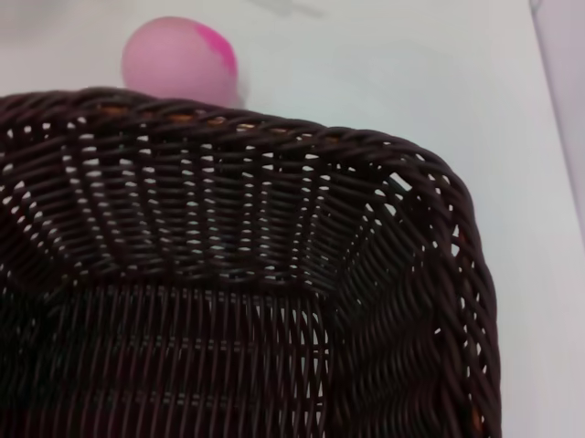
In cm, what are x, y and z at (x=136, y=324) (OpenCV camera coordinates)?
(-9.8, 6.3, 33.8)

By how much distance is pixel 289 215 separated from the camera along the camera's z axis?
1.011ft

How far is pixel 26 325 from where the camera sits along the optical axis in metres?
0.32

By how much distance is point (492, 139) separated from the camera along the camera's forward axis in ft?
1.55

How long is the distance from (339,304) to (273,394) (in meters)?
0.07

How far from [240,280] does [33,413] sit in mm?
136

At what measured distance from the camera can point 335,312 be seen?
0.35m

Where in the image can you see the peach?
[178,62]

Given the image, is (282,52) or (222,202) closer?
(222,202)

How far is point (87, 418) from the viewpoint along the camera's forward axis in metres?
0.30

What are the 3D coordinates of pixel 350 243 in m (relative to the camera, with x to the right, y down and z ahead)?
(0.030, 0.013, 0.315)

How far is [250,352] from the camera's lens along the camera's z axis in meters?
0.34

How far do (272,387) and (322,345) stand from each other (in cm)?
4.1

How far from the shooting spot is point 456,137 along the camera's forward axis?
463 mm

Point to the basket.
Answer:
(275, 137)

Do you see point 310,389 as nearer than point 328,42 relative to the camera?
Yes

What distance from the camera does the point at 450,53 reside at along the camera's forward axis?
1.675 ft

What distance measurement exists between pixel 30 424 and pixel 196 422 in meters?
0.09

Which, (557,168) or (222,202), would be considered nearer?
(222,202)
